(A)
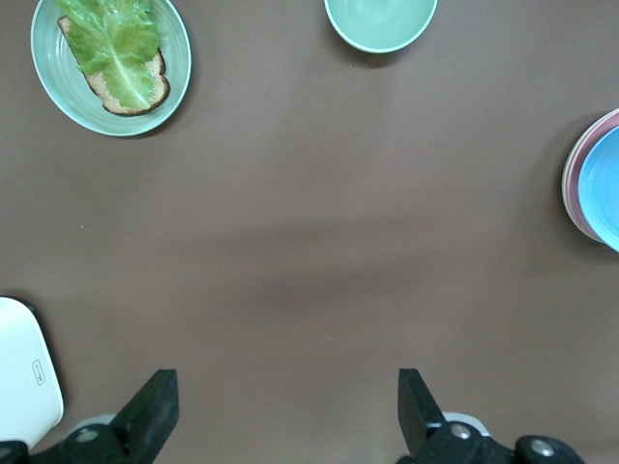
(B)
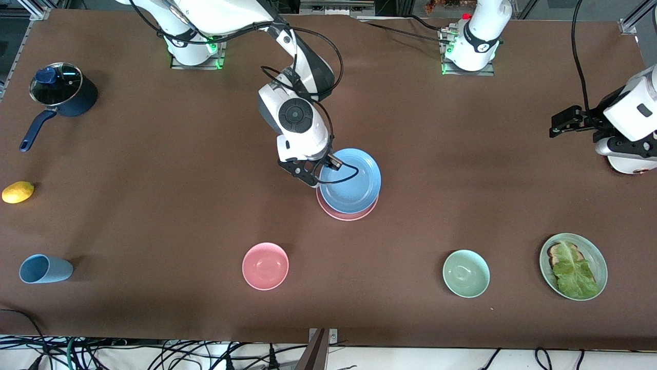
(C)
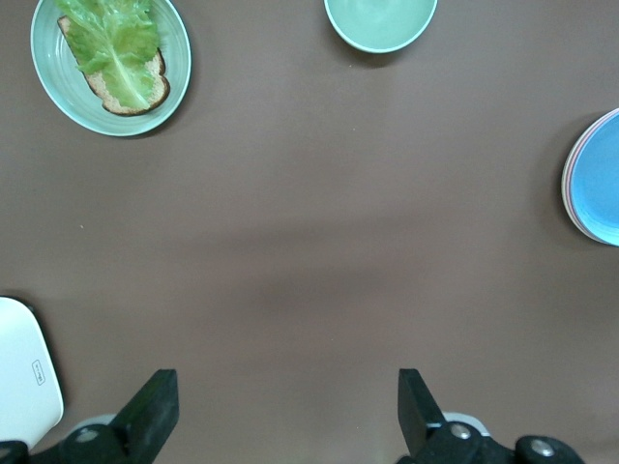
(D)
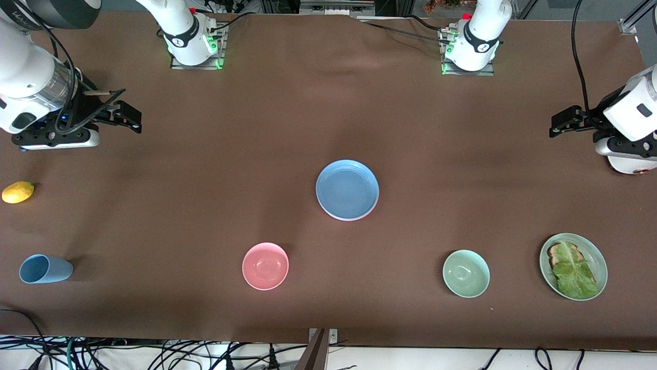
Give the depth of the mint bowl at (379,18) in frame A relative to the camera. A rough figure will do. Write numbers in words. forty-eight centimetres
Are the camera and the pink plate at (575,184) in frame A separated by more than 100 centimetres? no
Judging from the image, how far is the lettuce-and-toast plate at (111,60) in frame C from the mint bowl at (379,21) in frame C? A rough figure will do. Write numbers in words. thirty-four centimetres
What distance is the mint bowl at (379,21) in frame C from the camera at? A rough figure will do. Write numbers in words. forty-eight centimetres
